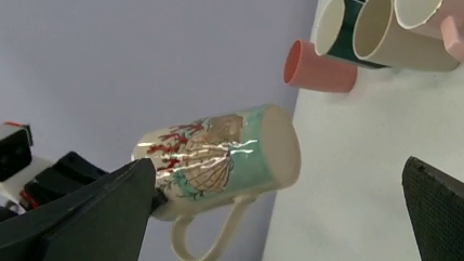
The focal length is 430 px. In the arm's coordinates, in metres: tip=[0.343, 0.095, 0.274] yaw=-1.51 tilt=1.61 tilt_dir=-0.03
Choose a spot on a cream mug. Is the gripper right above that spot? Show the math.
Cream mug: at (222, 160)
Where the gripper would land: right of the image
Error right in the image ≈ -0.157 m
Error up in the image ≈ 0.116 m
Image right, in the arm's axes = (cos(yaw), sin(yaw)) = (cos(-1.51), sin(-1.51)) = (0.061, -0.998)
Image up, in the arm's axes = (-sin(yaw), cos(yaw)) = (0.998, 0.061)
Move = error right * image right + error up * image up = -0.157 * (0.061, -0.998) + 0.116 * (0.998, 0.061) = (0.106, 0.164) m
Goal = tip + move = (0.343, 0.095) + (0.106, 0.164) = (0.449, 0.259) m
Length of the move = sqrt(0.106^2 + 0.164^2) = 0.195 m
Lined up (within 0.02 m)? 0.195 >= 0.02, so no
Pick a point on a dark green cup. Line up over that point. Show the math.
Dark green cup: at (332, 36)
Where the gripper would land: right of the image
Error right in the image ≈ -0.163 m
Error up in the image ≈ 0.352 m
Image right, in the arm's axes = (cos(yaw), sin(yaw)) = (cos(-1.51), sin(-1.51)) = (0.061, -0.998)
Image up, in the arm's axes = (-sin(yaw), cos(yaw)) = (0.998, 0.061)
Move = error right * image right + error up * image up = -0.163 * (0.061, -0.998) + 0.352 * (0.998, 0.061) = (0.341, 0.184) m
Goal = tip + move = (0.343, 0.095) + (0.341, 0.184) = (0.684, 0.279) m
Length of the move = sqrt(0.341^2 + 0.184^2) = 0.387 m
Lined up before moving (within 0.02 m)? 0.387 >= 0.02, so no
